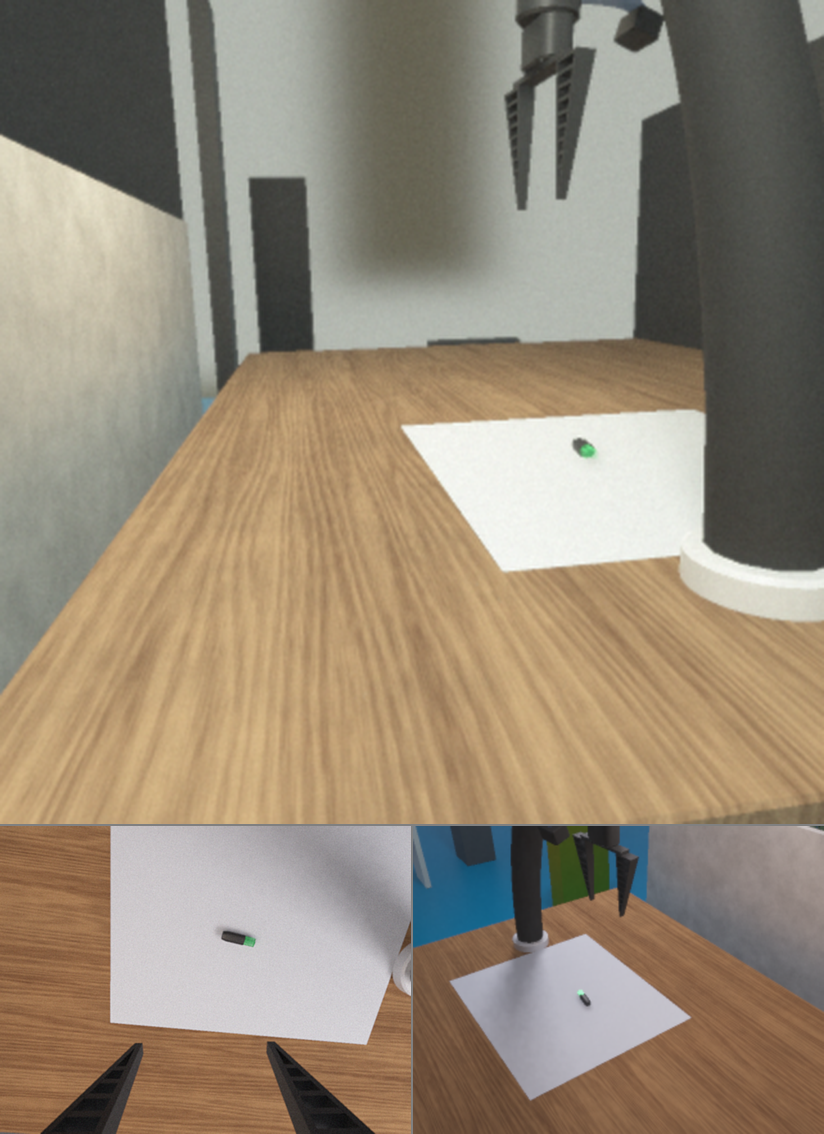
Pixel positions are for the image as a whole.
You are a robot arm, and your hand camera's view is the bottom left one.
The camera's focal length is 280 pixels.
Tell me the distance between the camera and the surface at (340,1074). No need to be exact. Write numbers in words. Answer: Forty-seven centimetres.
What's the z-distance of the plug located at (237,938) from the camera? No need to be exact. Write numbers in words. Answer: Thirty-seven centimetres.
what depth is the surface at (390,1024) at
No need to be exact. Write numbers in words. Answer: Forty-four centimetres.
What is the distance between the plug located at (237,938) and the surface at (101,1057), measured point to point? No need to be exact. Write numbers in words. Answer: Twenty-nine centimetres.
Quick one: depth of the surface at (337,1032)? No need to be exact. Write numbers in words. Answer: Forty-four centimetres.
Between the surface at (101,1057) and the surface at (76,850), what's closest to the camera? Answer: The surface at (76,850).
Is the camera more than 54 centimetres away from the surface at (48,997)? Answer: No.
